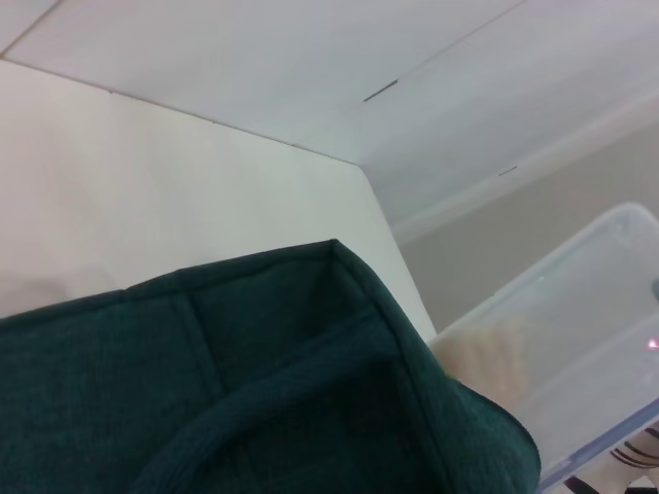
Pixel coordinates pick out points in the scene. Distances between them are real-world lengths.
Let me check the distance from pixel (188, 224) to pixel (35, 108). Roughly is fine. Answer: ~14 cm.
I'd like the distance from the camera to pixel (578, 63). Roughly is fine. Answer: ~83 cm.
I'm wondering how far pixel (111, 289) is from pixel (169, 234). Roughly is fine. Answer: ~9 cm.
Checking: how far is pixel (188, 224) from my camera right now? Roughly is fine. Answer: ~51 cm.
